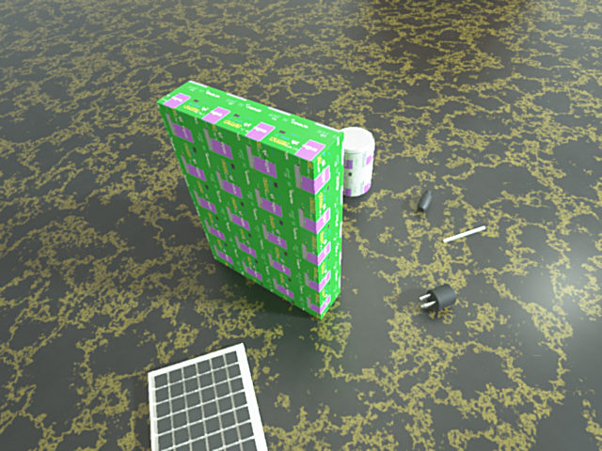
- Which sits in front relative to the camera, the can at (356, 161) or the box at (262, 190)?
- The box
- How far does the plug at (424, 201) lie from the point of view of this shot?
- About 69.6 centimetres
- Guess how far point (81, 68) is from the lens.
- About 117.2 centimetres
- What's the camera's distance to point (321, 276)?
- About 49.8 centimetres
